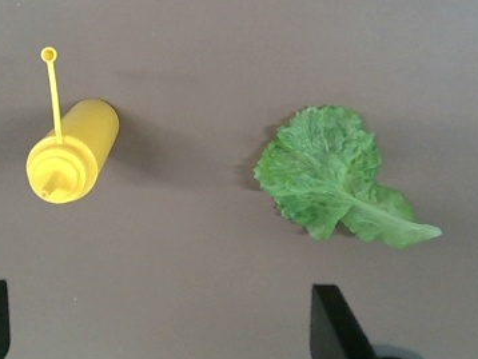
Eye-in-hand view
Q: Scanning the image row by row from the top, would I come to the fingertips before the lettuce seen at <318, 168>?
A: No.
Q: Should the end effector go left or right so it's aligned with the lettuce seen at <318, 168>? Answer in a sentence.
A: The lateral correction needed for the lettuce seen at <318, 168> is to the right.
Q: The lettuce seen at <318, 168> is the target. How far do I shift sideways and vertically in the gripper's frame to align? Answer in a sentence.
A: The in-plane displacement from the gripper axis to the lettuce seen at <318, 168> amounts to 12.2 cm right and 3.1 cm down.
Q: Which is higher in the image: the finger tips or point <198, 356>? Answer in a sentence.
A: In the image, the finger tips appear higher than point <198, 356>.
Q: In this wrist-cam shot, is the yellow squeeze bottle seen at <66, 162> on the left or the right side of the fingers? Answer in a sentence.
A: The side of the gripper that the yellow squeeze bottle seen at <66, 162> is on is the left.
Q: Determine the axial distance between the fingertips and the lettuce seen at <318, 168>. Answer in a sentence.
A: The remaining forward travel before the fingers are even with the lettuce seen at <318, 168> is 30.2 cm.
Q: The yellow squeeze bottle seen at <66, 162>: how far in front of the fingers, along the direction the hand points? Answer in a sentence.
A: The remaining forward travel before the fingers are even with the yellow squeeze bottle seen at <66, 162> is 16.9 cm.
